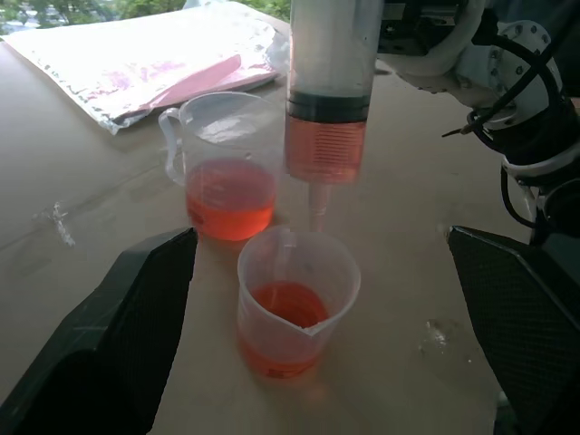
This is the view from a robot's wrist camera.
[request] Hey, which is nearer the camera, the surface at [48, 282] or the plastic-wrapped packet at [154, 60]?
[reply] surface at [48, 282]
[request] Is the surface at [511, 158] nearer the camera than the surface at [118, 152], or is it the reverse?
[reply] surface at [511, 158]
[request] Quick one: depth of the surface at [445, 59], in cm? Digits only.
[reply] 22.8
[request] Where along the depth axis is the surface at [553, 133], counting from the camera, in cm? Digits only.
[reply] 27.0
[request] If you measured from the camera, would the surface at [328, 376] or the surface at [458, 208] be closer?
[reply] surface at [328, 376]
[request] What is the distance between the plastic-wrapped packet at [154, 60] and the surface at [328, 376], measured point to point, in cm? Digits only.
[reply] 49.5
